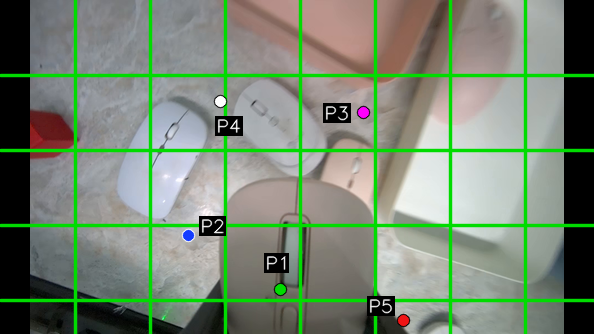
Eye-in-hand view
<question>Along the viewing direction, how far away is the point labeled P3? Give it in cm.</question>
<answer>around 20.7 centimeters</answer>
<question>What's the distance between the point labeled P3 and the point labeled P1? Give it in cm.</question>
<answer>around 19.3 centimeters</answer>
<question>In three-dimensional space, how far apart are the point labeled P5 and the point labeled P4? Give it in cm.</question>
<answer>around 33.9 centimeters</answer>
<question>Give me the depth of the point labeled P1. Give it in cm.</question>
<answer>around 6.1 centimeters</answer>
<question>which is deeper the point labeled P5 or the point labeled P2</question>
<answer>the point labeled P5</answer>
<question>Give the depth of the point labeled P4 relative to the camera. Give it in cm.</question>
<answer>around 19.7 centimeters</answer>
